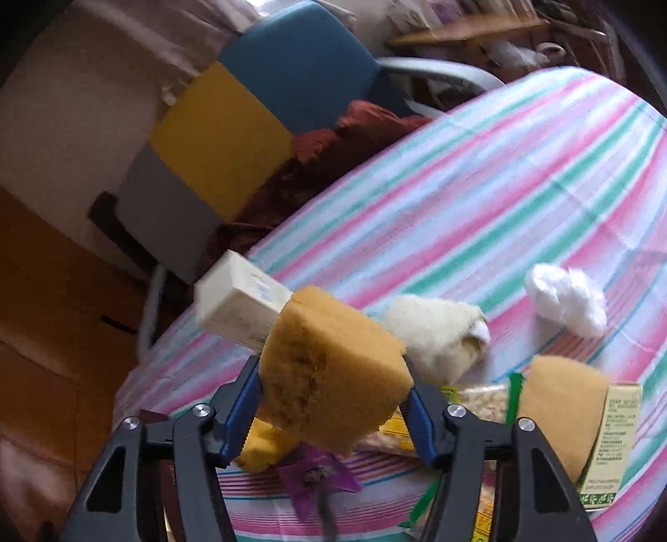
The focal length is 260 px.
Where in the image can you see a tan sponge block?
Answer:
<334, 371>
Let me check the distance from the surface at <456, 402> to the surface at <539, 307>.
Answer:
7.6 cm.
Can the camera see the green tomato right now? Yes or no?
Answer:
No.
